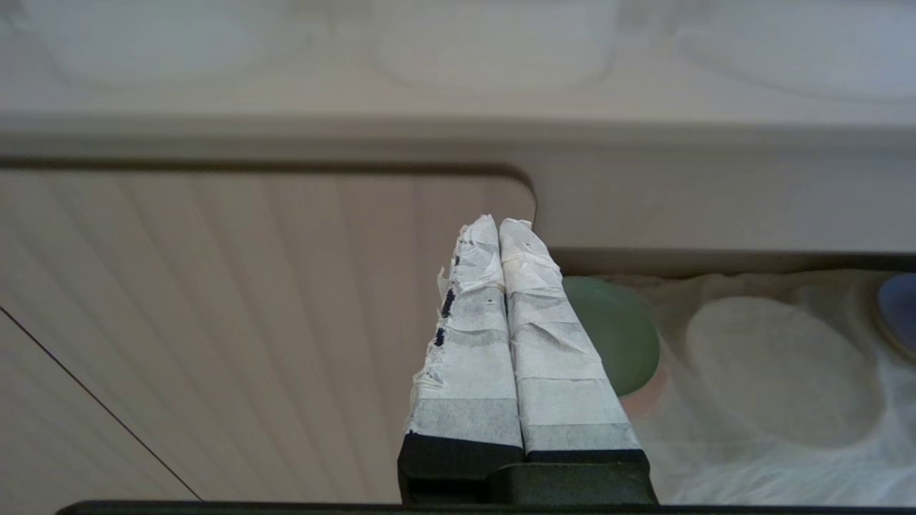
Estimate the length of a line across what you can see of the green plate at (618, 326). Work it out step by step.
True span ≈ 16.2 cm
Edges: (594, 278), (647, 382)
Apparent span = sqrt((647 - 594)^2 + (382 - 278)^2) = 117 px
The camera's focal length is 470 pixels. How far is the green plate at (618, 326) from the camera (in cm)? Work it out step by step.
Depth = focal length * true span / apparent span = 470 * 16.2 / 117 = 65.1 cm
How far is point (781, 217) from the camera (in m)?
0.285
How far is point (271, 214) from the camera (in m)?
0.266
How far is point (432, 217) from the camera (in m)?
0.269
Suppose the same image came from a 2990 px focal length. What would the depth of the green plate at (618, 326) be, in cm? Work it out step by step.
Depth = focal length * true span / apparent span = 2990 * 16.2 / 117 = 414.0 cm
